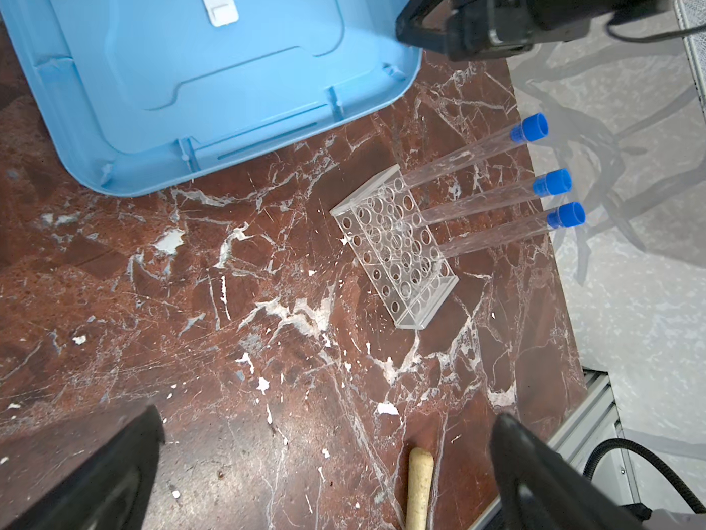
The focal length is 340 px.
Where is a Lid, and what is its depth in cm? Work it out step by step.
Location: (200, 52)
Edges: (23, 67), (418, 67)
Apparent size = 418 − 23 = 395 px
Real size ≈ 24.9 cm
Depth = focal length × real size ÷ apparent size = 340 × 24.9 ÷ 395 = 21.4 cm
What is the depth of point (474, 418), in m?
0.39
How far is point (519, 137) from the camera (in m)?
0.23
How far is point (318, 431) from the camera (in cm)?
28.6
